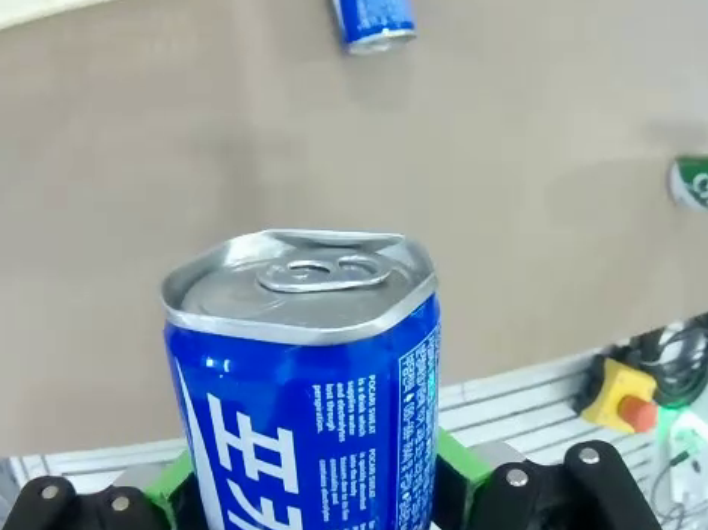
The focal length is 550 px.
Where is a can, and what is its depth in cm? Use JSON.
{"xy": [308, 423], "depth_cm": 8.5}
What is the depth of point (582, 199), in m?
0.42
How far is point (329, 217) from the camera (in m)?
0.40
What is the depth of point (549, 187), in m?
0.42
